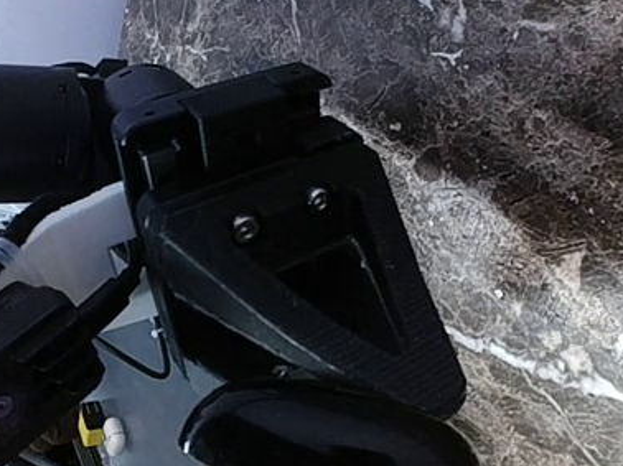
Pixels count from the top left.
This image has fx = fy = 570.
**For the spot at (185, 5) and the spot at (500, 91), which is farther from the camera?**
The spot at (185, 5)

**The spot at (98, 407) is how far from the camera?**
About 75.3 cm

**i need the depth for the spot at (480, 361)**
About 23.7 cm

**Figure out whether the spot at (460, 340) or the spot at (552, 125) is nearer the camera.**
The spot at (552, 125)

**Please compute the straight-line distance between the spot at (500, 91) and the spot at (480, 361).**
About 11.5 cm

